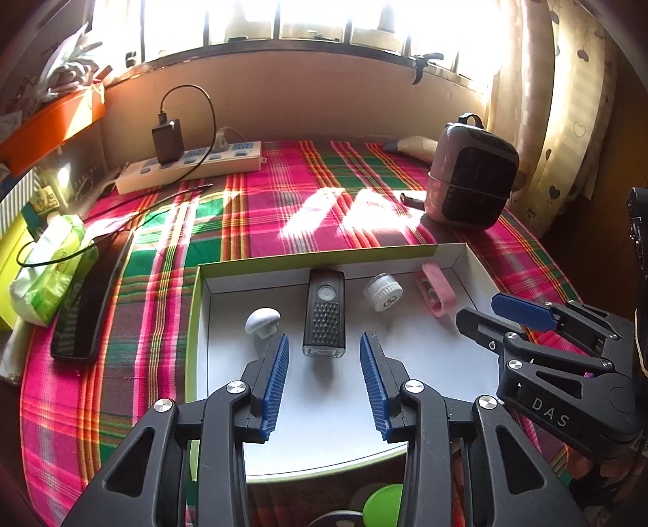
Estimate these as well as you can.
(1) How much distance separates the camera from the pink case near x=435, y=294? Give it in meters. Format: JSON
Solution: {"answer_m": 0.200}
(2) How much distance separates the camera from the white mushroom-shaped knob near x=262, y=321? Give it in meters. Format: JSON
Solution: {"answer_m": 0.157}
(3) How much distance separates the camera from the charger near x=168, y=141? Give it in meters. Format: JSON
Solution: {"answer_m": 0.284}
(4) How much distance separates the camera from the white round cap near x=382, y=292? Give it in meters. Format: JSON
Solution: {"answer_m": 0.180}
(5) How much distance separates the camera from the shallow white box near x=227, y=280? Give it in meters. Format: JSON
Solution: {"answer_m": 0.185}
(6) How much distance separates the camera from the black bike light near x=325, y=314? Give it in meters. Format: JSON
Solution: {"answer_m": 0.165}
